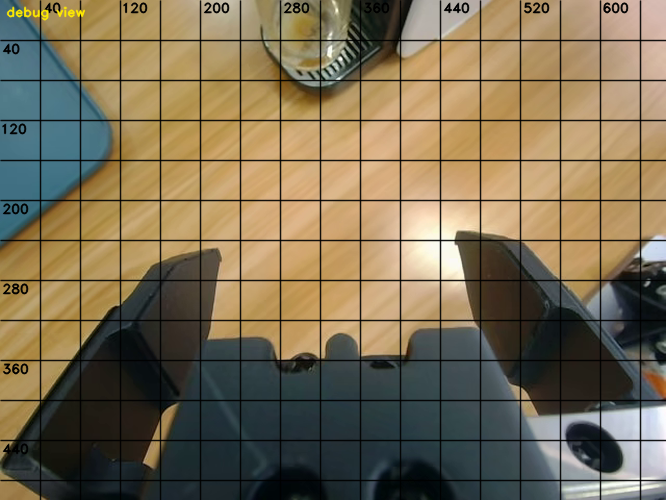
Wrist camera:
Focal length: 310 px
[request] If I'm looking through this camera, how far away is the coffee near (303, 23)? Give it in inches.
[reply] The depth of the coffee near (303, 23) is 7.9 inches.
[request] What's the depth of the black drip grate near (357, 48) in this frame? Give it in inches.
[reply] The black drip grate near (357, 48) appears at a camera distance of 9.9 inches.
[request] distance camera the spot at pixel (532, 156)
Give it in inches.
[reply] The spot at pixel (532, 156) is at a depth of 11.2 inches.
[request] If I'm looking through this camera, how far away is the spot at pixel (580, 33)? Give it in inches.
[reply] Relative to the camera, the spot at pixel (580, 33) sits at a depth of 11.5 inches.
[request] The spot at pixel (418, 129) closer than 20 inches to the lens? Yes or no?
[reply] Yes
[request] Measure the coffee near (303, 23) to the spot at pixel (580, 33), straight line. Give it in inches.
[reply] The straight-line distance between the coffee near (303, 23) and the spot at pixel (580, 33) is 11.2 inches.
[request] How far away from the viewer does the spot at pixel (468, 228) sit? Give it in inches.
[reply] The spot at pixel (468, 228) appears at a camera distance of 10.9 inches.
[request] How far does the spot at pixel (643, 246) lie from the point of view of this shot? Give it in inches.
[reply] The depth at the spot at pixel (643, 246) is 11.1 inches.
